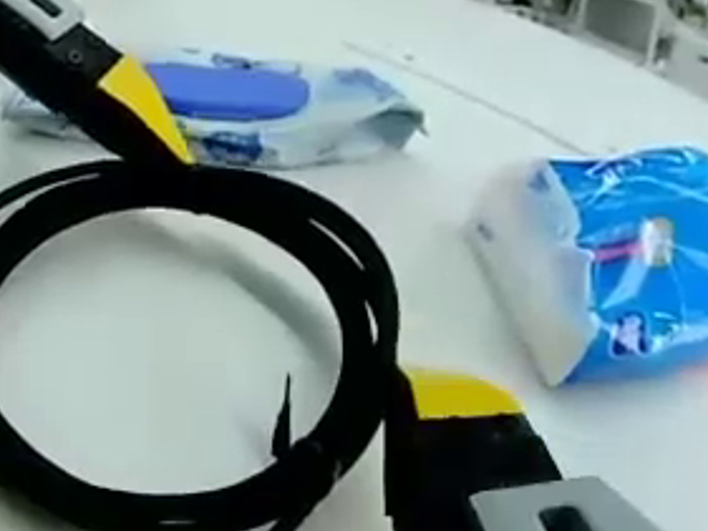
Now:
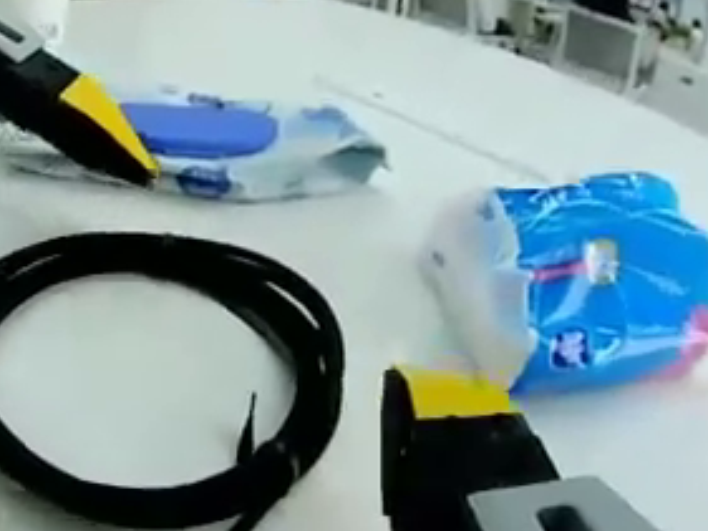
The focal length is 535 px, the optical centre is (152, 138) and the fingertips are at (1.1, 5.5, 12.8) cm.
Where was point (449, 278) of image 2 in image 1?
[499, 254]
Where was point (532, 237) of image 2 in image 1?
[593, 214]
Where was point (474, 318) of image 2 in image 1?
[530, 299]
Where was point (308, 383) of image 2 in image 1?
[352, 367]
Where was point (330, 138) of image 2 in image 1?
[367, 101]
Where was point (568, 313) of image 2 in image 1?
[626, 296]
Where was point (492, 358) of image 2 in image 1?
[548, 344]
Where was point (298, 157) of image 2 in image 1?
[333, 121]
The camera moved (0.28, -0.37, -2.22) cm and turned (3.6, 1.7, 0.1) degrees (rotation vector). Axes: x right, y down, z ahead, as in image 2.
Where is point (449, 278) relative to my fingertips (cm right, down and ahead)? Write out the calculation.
In image 1: (499, 254)
Lens distortion: too large to triangulate
Depth ~ 19.2 cm
Right of the camera ~ 12.3 cm
Down from the camera ~ 5.8 cm
Offset = (right, down, depth) - fingertips = (12.3, 5.8, 19.2) - (1.1, 5.5, 12.8) = (11.2, 0.3, 6.4) cm
Is that point where the fingertips would close? no
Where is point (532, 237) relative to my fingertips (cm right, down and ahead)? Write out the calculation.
In image 1: (593, 214)
Lens distortion: too large to triangulate
Depth ~ 15.0 cm
Right of the camera ~ 13.3 cm
Down from the camera ~ 3.5 cm
Offset = (right, down, depth) - fingertips = (13.3, 3.5, 15.0) - (1.1, 5.5, 12.8) = (12.2, -2.0, 2.2) cm
Is that point where the fingertips would close? no
